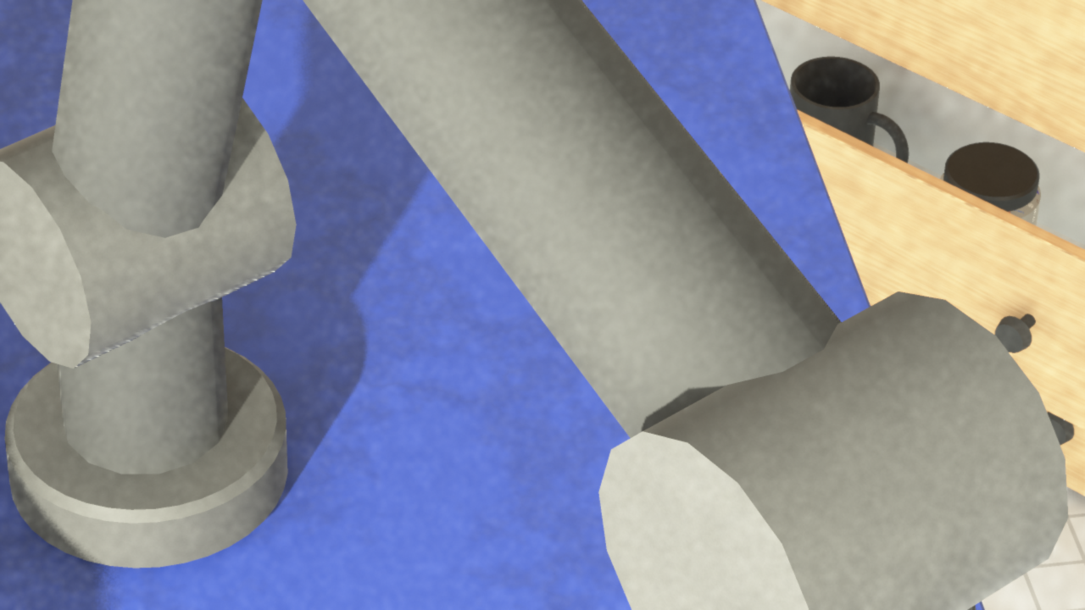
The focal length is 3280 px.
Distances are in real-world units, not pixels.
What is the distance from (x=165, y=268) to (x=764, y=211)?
1.289 ft

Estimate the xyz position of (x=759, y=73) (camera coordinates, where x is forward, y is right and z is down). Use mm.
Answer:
(1712, 113, -121)

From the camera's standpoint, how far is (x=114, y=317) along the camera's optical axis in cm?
132.8

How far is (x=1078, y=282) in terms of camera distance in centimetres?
231.8

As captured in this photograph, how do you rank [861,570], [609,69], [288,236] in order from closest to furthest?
[861,570] → [609,69] → [288,236]

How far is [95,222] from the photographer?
131.4 cm

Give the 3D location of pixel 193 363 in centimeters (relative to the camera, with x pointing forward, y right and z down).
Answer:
(139.2, -14.8, 2.5)

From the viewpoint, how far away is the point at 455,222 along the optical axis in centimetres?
161.2

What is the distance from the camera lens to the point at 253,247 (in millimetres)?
1360

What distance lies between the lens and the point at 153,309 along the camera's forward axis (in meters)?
1.344

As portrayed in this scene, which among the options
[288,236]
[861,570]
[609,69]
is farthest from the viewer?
[288,236]

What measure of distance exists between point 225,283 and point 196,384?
0.189ft

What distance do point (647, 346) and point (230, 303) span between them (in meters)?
0.615

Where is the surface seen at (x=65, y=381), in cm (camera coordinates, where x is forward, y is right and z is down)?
(140.7, -20.4, 3.3)

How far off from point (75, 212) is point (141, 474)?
15.5 cm

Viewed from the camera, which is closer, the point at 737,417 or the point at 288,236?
the point at 737,417

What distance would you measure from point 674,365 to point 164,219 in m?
0.404

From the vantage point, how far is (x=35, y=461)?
1424 mm

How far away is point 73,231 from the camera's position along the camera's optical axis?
4.294ft

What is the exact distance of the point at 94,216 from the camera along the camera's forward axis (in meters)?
1.314

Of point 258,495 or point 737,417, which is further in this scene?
point 258,495

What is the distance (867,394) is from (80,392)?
543mm

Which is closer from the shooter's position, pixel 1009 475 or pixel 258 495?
pixel 1009 475
